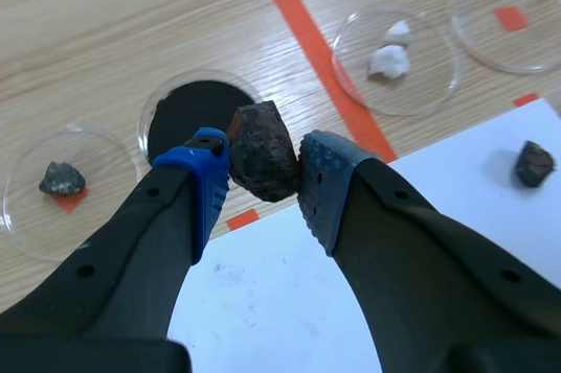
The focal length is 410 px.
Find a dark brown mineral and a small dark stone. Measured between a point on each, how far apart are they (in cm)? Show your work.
Dark brown mineral: pixel (534, 165), depth: about 25.0 cm
Small dark stone: pixel (62, 181), depth: about 25.8 cm
Gap in the image plane: about 29.2 cm
Depth gap = 25.8 - 25.0 = 0.8 cm
Distance = sqrt(gap in the image plane^2 + depth gap^2) = sqrt(29.2^2 + 0.8^2) = 29.2 cm
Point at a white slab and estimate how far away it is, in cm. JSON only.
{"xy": [269, 322], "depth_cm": 24.1}
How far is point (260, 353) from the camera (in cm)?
23.5
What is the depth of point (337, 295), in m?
0.24
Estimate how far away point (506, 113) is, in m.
0.28
